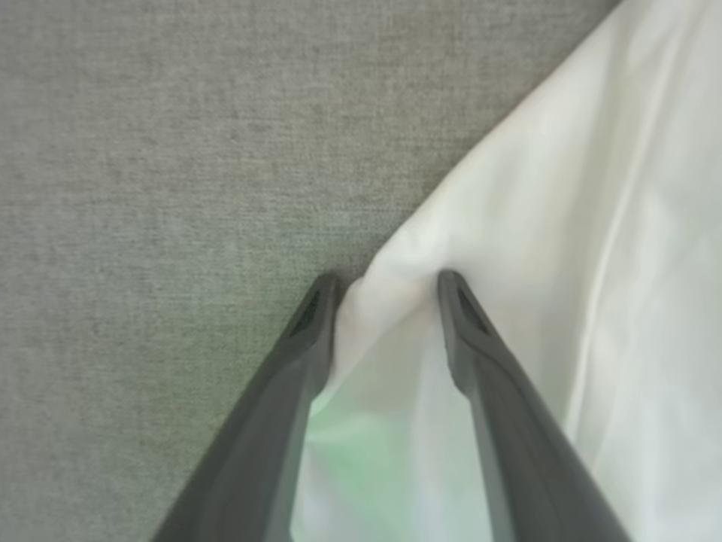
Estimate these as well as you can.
Input: Which would the camera see as farther away: the spot at pixel 192,435 or the spot at pixel 400,20? Reply in plain English.
Output: As for the spot at pixel 192,435 and the spot at pixel 400,20, the farther away is the spot at pixel 192,435.
Input: Looking at this photo, what's the depth of the spot at pixel 262,269? Reply in plain English.
Output: The spot at pixel 262,269 appears at a camera distance of 4.4 inches.
Input: Work out how far the spot at pixel 183,102 is from the camera's viewpoint. Reply in plain English.
Output: Relative to the camera, the spot at pixel 183,102 sits at a depth of 4.0 inches.
Input: What's the depth to the spot at pixel 405,131? Reply in plain English.
Output: Relative to the camera, the spot at pixel 405,131 sits at a depth of 3.9 inches.
Input: From this vantage point, how far off is the spot at pixel 148,79? Reply in plain English.
Output: From where the picture was taken, the spot at pixel 148,79 is about 4.0 inches away.
Input: how far is the spot at pixel 516,87 from the spot at pixel 400,20 in real life
Reply in plain English.
Output: In the real scene, the spot at pixel 400,20 and the spot at pixel 516,87 are separated by 1.4 inches, point to point.
Input: Tell me the distance from the viewpoint to the spot at pixel 516,87. Reply in plain English.
Output: The camera is separated from the spot at pixel 516,87 by 3.7 inches.
